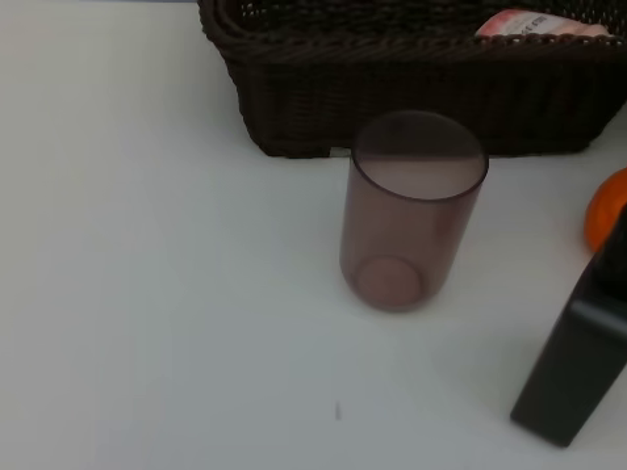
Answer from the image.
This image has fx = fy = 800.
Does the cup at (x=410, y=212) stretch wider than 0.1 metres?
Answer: no
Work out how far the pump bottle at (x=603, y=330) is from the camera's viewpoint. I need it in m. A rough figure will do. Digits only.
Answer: 0.34
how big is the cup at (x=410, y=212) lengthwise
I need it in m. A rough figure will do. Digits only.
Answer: 0.11
